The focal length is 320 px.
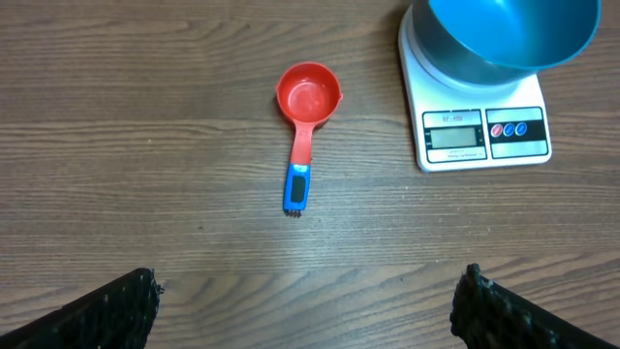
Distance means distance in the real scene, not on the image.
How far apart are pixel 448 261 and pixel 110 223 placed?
0.34 meters

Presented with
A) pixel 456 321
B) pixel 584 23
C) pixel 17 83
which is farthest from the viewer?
pixel 17 83

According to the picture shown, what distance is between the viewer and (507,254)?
0.33 m

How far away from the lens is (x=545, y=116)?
34.7 cm

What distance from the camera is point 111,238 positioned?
29.7cm

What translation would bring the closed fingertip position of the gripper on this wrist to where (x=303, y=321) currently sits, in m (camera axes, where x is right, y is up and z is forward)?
(-0.006, -0.104, 0.200)

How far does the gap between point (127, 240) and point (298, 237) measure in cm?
16.4

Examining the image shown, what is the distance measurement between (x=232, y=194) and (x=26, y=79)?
249 mm

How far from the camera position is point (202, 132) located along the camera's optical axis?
33.0 cm

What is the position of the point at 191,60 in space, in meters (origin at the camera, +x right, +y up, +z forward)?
(-0.133, 0.127, 0.347)

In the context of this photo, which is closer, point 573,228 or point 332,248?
point 332,248

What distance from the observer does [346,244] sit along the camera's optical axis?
1.035ft

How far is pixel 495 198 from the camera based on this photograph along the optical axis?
34.1 cm

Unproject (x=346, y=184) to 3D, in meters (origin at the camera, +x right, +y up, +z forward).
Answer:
(0.037, -0.010, 0.330)

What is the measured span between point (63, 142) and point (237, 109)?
0.18m

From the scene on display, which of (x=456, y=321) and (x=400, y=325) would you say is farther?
(x=400, y=325)

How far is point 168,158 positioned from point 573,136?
18.11 inches

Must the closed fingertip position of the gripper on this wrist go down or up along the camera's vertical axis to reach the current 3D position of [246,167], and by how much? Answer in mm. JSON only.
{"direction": "up", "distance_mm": 42}

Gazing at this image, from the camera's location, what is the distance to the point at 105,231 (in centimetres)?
29.8

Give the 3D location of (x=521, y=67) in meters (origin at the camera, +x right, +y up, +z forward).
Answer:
(0.176, 0.090, 0.260)

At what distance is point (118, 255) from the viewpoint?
0.29 m

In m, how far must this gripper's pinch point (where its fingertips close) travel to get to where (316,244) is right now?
0.22

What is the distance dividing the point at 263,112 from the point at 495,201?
0.886 ft

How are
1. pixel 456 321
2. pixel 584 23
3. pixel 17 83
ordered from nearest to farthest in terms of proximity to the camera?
pixel 456 321 → pixel 584 23 → pixel 17 83

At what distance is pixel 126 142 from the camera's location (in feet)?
1.05

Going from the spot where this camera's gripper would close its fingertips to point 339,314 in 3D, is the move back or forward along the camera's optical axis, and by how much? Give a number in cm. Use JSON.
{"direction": "forward", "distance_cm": 20.4}

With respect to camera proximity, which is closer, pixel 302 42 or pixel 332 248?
pixel 332 248
